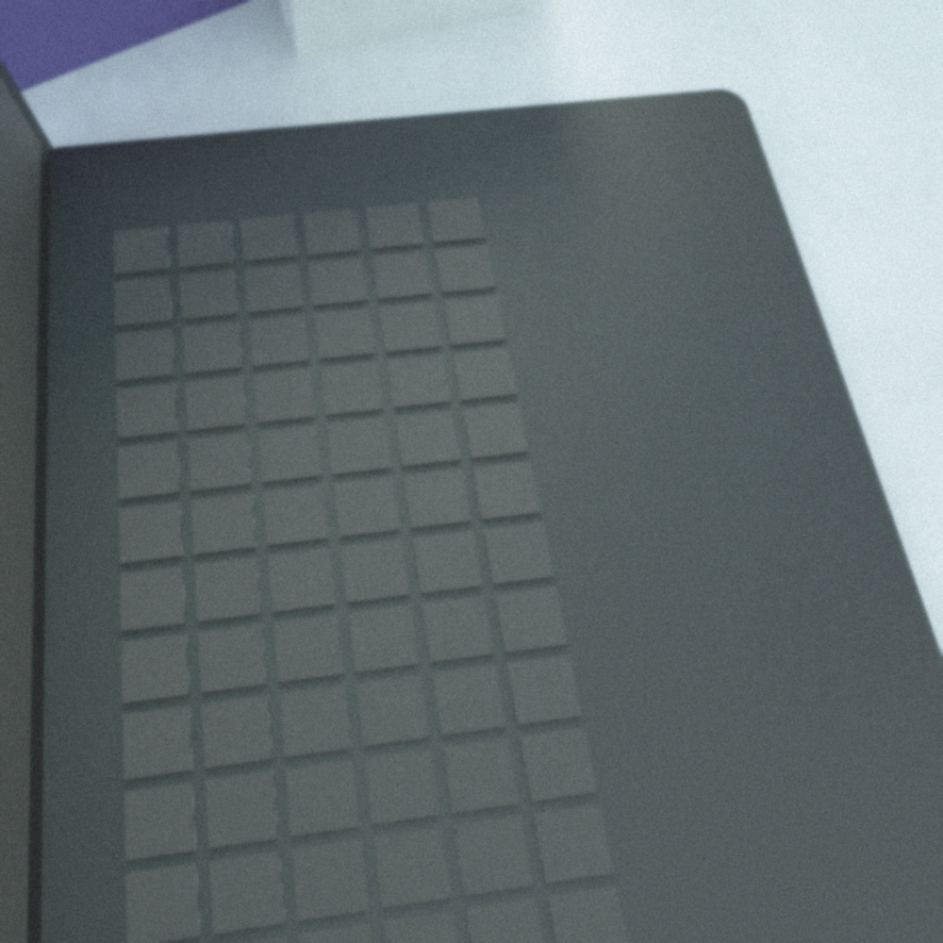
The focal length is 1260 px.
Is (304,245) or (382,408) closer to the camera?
(382,408)

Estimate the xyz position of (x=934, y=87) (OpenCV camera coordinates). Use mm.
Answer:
(161, -134, 440)

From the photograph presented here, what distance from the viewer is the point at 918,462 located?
0.365 metres

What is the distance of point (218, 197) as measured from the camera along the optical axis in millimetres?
389

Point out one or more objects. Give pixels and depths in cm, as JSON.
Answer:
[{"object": "laptop", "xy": [445, 545], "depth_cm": 33.2}]

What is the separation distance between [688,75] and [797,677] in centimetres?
22.4

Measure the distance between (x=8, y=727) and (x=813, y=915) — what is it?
0.619 ft

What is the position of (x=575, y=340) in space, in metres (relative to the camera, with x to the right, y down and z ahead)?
(0.030, -0.038, 0.367)

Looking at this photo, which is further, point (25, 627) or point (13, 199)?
point (13, 199)

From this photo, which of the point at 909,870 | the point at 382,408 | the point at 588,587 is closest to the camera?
the point at 909,870

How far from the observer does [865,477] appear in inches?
13.69

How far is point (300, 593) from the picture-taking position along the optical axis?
32.4 centimetres

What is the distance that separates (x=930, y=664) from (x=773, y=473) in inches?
2.54

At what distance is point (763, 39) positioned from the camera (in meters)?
0.449

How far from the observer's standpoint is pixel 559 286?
0.377 m

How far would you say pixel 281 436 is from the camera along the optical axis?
34.7cm

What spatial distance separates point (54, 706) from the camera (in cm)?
30.8

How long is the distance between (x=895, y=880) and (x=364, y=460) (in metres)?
0.169
